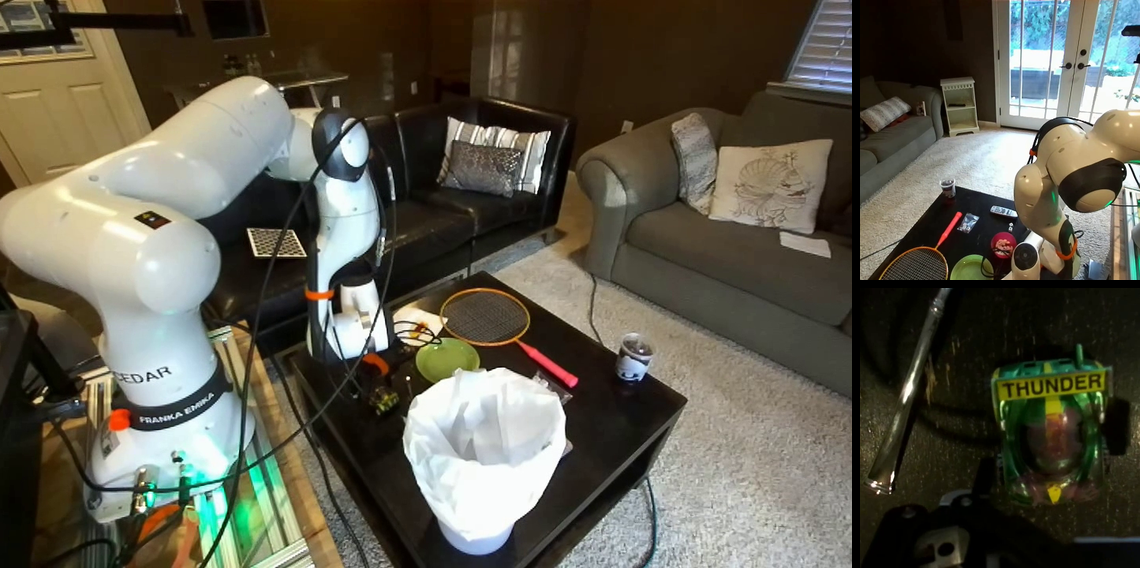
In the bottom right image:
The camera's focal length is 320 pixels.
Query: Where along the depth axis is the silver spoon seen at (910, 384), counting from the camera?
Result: Approximately 181mm.
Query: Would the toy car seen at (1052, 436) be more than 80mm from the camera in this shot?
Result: Yes.
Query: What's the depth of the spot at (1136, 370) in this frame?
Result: Around 175mm.
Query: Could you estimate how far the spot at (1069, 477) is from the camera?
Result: The depth is 150mm.
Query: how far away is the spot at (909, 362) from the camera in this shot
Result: I'd estimate 183mm.
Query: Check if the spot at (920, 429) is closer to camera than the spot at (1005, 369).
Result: No.
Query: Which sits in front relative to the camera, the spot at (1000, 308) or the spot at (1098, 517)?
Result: the spot at (1000, 308)
